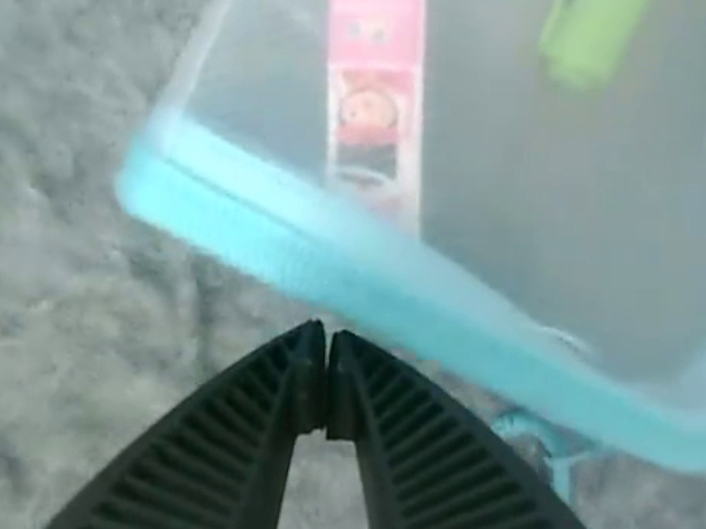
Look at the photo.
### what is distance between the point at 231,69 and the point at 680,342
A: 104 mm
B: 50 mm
A

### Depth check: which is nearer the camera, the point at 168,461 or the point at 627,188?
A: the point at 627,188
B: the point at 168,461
B

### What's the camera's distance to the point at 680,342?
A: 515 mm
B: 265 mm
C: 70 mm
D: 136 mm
D

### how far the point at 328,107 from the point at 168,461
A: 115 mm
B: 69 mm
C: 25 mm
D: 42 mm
B

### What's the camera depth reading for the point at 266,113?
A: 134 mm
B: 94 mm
A

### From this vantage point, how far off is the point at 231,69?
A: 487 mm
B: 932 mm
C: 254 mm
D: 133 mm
D

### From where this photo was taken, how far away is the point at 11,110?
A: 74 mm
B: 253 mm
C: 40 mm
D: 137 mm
D

